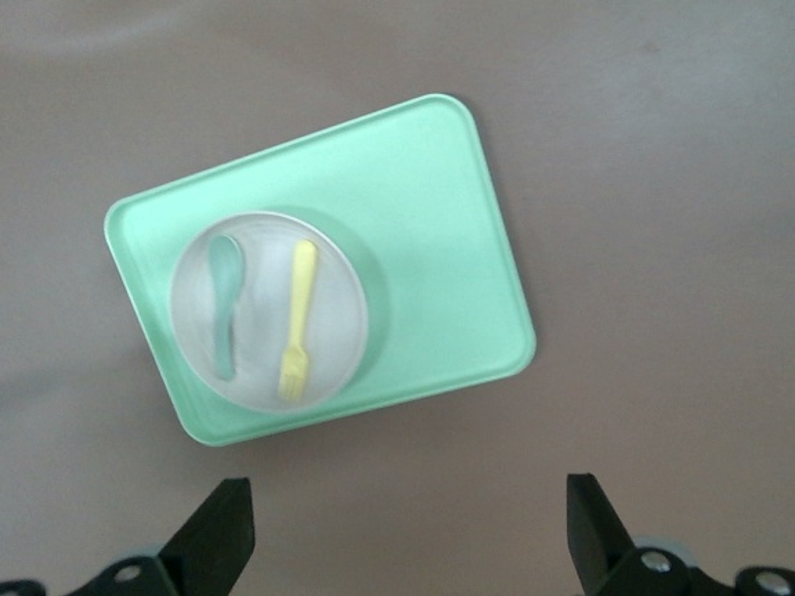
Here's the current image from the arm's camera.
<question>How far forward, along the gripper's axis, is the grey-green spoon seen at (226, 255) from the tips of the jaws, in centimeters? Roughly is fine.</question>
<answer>36 centimeters</answer>
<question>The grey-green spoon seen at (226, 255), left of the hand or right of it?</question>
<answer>Left</answer>
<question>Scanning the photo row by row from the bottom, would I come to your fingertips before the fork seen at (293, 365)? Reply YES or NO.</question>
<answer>YES</answer>
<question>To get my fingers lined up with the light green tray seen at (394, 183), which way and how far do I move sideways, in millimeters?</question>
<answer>33 millimeters left</answer>
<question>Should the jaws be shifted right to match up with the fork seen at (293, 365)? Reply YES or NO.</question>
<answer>NO</answer>
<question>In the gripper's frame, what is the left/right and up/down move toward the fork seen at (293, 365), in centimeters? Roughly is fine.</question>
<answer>14 centimeters left, then 6 centimeters down</answer>
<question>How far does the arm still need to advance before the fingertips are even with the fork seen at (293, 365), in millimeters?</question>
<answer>364 millimeters</answer>
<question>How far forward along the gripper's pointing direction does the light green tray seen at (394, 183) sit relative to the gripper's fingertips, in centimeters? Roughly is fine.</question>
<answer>34 centimeters</answer>
